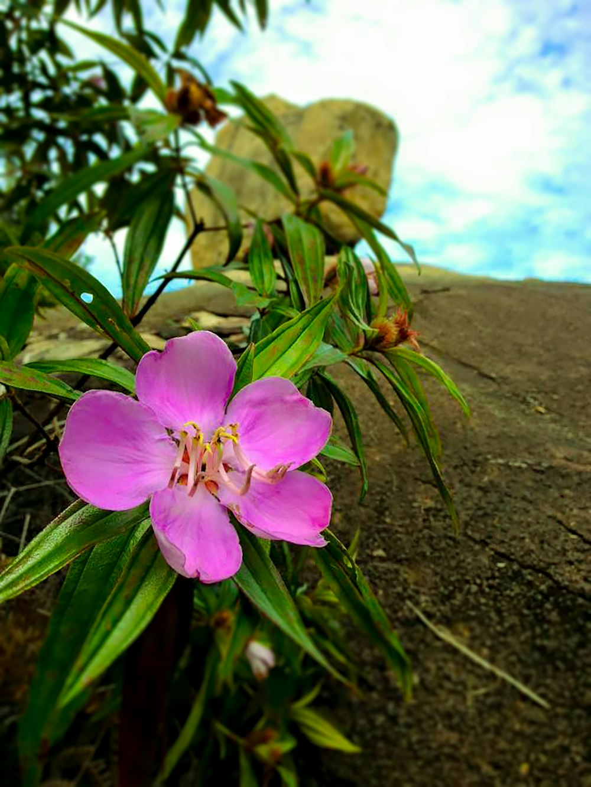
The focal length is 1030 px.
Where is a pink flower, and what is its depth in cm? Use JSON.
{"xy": [201, 456], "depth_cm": 27.2}
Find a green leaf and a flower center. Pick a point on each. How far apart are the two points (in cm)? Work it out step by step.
Green leaf: at (123, 610), depth ≈ 24.5 cm
Flower center: at (214, 462), depth ≈ 27.3 cm
Offset in the image plane ≈ 3.9 cm
Depth offset = 27.3 − 24.5 = 2.8 cm
Total distance = √(offset in the image plane² + depth offset²) = √(3.9² + 2.8²) = 4.8 cm
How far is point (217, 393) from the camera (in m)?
0.285
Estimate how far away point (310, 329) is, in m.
0.298
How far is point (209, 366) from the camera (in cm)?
28.5
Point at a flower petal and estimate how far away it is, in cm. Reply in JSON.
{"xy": [114, 450], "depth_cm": 27.0}
